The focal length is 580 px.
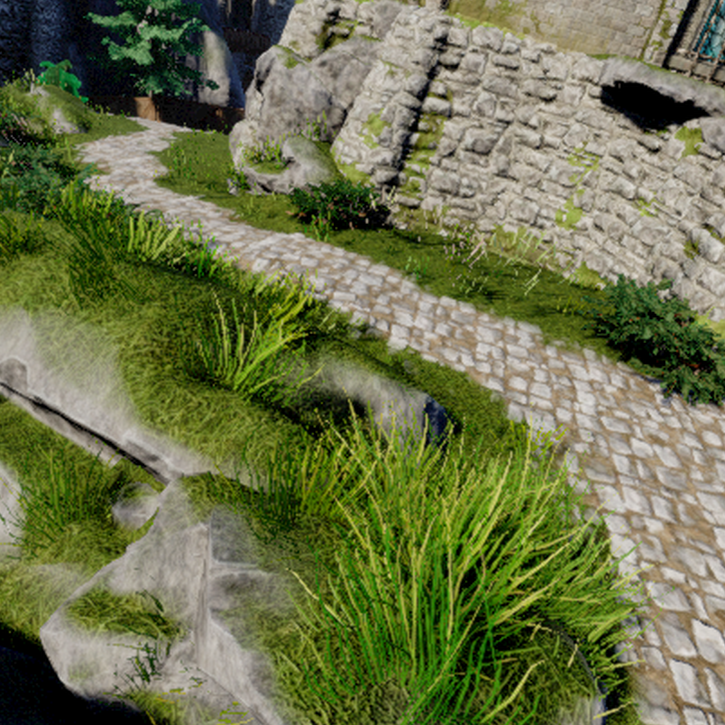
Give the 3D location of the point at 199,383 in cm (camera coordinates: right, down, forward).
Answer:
(-128, 17, 459)

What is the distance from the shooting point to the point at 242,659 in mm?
2598

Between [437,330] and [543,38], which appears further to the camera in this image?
[543,38]

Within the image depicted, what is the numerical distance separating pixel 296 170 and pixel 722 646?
1179 cm

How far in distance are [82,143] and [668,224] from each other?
53.2 feet

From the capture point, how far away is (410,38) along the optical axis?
12775mm

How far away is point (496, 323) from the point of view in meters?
9.46

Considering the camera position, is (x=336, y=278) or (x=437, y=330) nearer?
(x=437, y=330)

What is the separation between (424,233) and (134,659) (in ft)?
37.8

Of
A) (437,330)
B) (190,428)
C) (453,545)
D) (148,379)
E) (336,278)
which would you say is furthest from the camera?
(336,278)

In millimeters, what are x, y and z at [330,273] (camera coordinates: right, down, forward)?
(-506, -1450, 9631)

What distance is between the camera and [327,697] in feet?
7.84

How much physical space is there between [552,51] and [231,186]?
8.39 meters

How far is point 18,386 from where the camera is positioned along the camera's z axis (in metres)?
5.11

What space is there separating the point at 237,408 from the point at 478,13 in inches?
489

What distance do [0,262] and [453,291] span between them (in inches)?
267

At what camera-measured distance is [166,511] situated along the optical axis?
3761 millimetres

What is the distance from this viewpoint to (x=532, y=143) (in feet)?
43.3

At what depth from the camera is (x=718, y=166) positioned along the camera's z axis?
10.5m

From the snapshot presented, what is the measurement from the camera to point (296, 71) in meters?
14.5

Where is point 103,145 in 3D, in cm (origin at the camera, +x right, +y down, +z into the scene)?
(-751, -629, 1741)

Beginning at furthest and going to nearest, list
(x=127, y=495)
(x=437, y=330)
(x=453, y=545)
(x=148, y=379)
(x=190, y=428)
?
1. (x=437, y=330)
2. (x=127, y=495)
3. (x=148, y=379)
4. (x=190, y=428)
5. (x=453, y=545)
